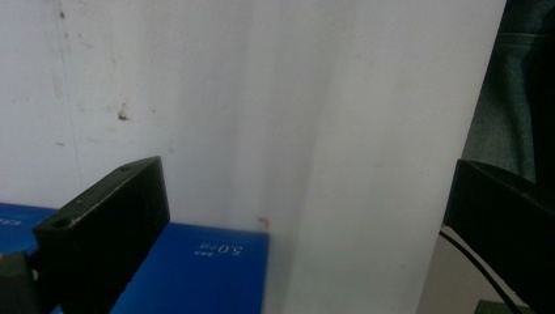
* **the spot at (420, 59) camera depth (centimetres):** 19.5
* **camera-to-spot at (268, 258) distance (centimetres):** 24.6
* **estimated 3D distance, the spot at (206, 37) to the spot at (299, 267) (centimetres):** 19.8
* **depth to the spot at (299, 267) (centimetres):** 24.8
* **the spot at (206, 37) distance to camera (centimetres):** 19.4
* **estimated depth of the spot at (312, 138) (centimetres):** 21.3
* **depth to the spot at (138, 51) (centimetres):** 19.8
